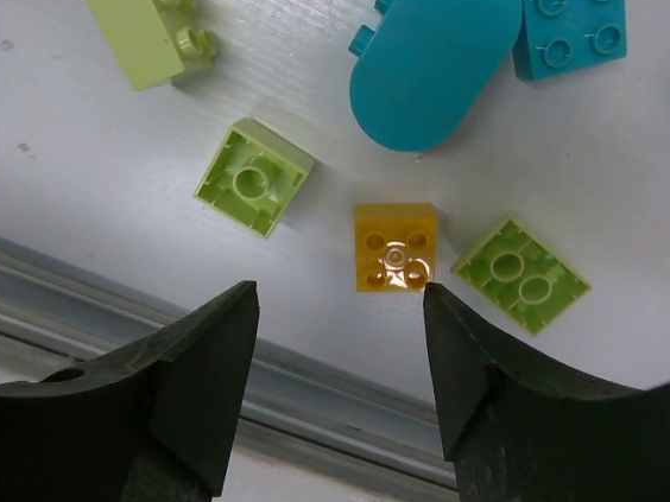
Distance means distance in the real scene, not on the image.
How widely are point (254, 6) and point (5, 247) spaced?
0.155 meters

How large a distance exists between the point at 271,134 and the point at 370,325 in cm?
9.7

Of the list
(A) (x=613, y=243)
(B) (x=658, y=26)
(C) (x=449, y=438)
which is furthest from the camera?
(A) (x=613, y=243)

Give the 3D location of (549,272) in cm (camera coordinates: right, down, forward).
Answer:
(8.3, 0.8, 17.7)

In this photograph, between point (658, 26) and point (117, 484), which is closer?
point (117, 484)

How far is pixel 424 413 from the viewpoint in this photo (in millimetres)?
247

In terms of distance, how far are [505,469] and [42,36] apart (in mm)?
203

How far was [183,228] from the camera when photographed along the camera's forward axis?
0.661 ft

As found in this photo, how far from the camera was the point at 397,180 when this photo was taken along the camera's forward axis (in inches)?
7.34

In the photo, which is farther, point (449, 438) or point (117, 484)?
point (449, 438)

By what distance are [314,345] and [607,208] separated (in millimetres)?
142

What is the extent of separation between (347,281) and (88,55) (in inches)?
5.30

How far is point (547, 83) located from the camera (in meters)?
0.167

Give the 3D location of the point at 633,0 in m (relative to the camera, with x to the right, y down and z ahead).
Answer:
(0.105, -0.088, 0.154)

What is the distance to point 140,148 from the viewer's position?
0.188 metres

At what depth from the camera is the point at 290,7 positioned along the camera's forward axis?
163mm

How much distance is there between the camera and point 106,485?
0.068m

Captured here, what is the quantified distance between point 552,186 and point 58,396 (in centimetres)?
18.0

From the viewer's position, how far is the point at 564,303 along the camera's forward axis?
181 mm

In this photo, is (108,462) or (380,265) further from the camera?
(380,265)

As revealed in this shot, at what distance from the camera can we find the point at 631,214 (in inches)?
7.31

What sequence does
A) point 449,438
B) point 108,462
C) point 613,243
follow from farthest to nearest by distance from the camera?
point 613,243 > point 449,438 > point 108,462

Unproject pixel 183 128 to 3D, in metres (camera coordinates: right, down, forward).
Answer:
(-0.059, -0.048, 0.184)
